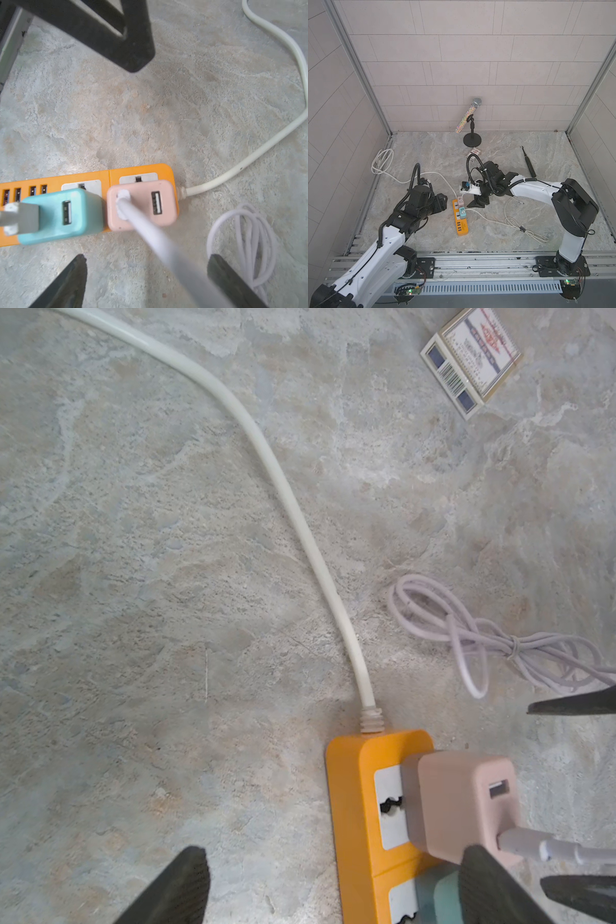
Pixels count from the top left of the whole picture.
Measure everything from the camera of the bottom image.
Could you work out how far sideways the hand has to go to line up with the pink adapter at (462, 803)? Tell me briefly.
I'd say 0.053 meters right.

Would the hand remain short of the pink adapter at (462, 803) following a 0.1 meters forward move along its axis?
no

